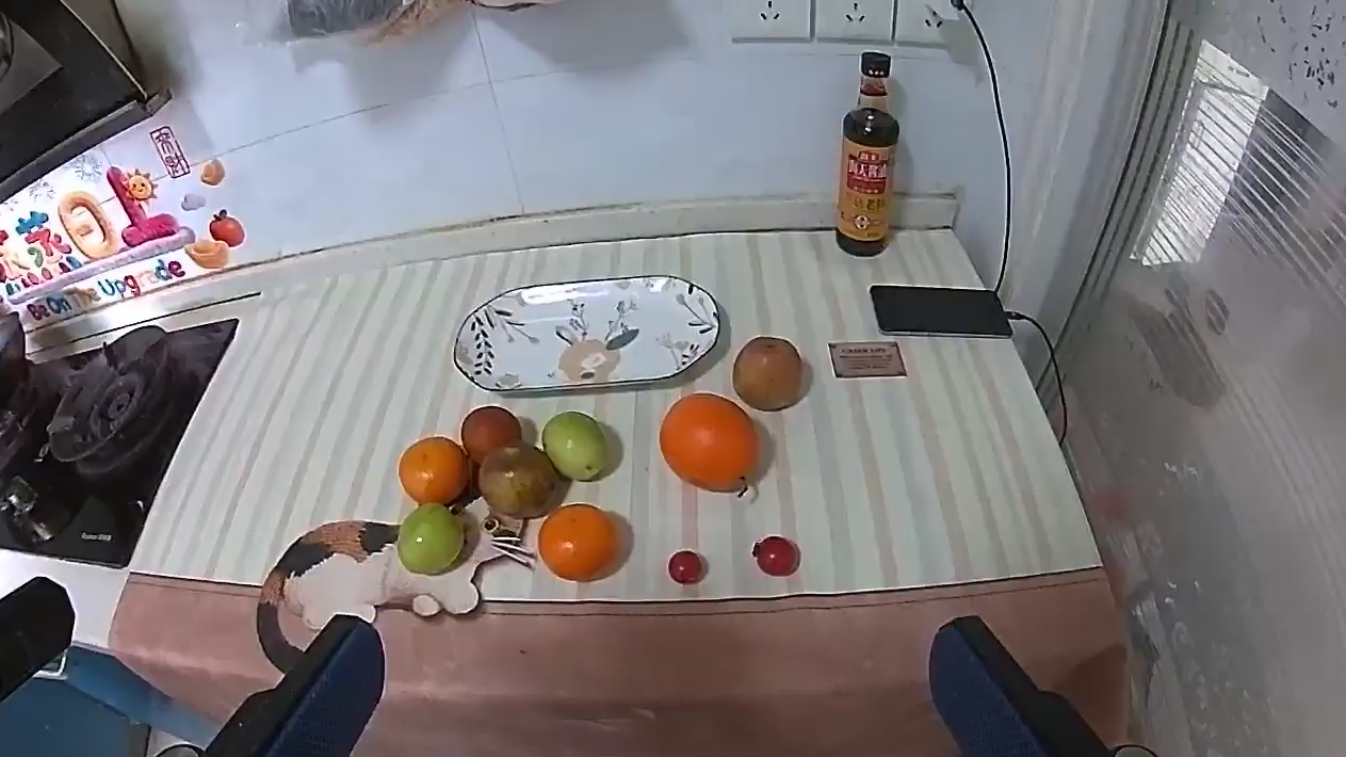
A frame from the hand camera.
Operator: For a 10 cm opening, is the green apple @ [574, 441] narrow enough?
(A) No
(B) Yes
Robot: B
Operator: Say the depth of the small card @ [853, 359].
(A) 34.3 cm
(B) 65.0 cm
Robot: B
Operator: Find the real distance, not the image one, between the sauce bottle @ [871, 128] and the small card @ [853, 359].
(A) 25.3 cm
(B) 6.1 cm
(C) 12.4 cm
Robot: A
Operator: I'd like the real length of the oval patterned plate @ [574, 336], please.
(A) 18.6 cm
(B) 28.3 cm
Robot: B
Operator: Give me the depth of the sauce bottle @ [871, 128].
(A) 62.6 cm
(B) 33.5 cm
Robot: A
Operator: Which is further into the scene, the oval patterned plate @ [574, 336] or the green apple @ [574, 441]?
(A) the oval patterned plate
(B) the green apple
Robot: A
